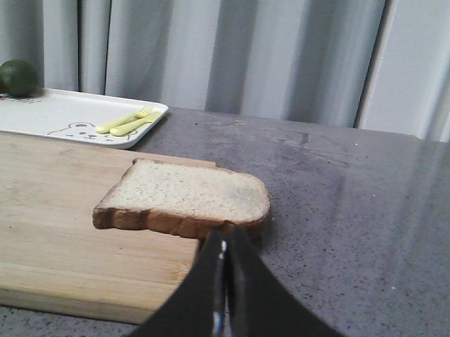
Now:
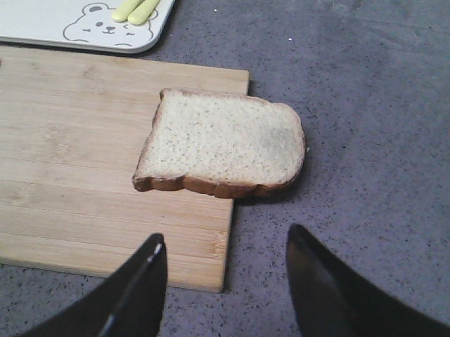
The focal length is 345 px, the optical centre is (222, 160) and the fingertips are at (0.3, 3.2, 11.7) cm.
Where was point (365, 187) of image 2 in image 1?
[333, 248]
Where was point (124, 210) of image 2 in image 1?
[76, 242]
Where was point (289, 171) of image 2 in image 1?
[256, 214]
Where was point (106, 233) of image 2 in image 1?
[51, 258]
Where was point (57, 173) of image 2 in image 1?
[10, 211]
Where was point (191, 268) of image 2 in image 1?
[147, 292]
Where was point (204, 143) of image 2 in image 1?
[173, 191]
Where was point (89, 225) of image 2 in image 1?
[33, 251]
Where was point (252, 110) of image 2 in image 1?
[219, 175]
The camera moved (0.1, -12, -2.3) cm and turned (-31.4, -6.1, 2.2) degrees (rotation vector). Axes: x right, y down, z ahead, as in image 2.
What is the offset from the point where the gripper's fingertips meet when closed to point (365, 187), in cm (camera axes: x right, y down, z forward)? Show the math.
Match in image 1: (333, 248)
Lens distortion: small
With the camera's turn undone = (333, 248) rotated by (31.4, 6.1, -2.2) degrees = (378, 48)
Parallax in y = 48 - 187 = -139 px
Pixels from centre = 48 - 160 = -112 px
Depth = (focal length · move down - pixels from centre · move ahead) / parallax = (345 · (-12) - (-112) · (-2.3)) / (-139) = (-4140 - 257.6) / (-139) = -4397.6 / (-139) = 31.6 cm
Right of the camera ≈ 13.0 cm
Down from the camera ≈ 2.4 cm
Offset = (right, down, depth) - fingertips = (13.0, 2.4, 31.6) - (0.3, 3.2, 11.7) = (12.7, -0.8, 19.9) cm
Between the fingers? no
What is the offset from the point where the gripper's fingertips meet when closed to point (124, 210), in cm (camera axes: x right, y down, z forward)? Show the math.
Match in image 1: (76, 242)
Lens distortion: small
With the camera's turn undone = (76, 242) rotated by (31.4, 6.1, -2.2) degrees = (115, 53)
Parallax in y = 53 - 210 = -157 px
Pixels from centre = 53 - 160 = -107 px
Depth = (focal length · move down - pixels from centre · move ahead) / parallax = (345 · (-12) - (-107) · (-2.3)) / (-157) = (-4140 - 246.1) / (-157) = -4386.1 / (-157) = 27.9 cm
Right of the camera = (x - centre x) · depth / focal length = (124 - 222) · 27.9 / 345 = -7.9 cm
Down from the camera = (y - centre y) · depth / focal length = (210 - 160) · 27.9 / 345 = 4.0 cm
Offset = (right, down, depth) - fingertips = (-7.9, 4.0, 27.9) - (0.3, 3.2, 11.7) = (-8.2, 0.8, 16.2) cm
Between the fingers? no
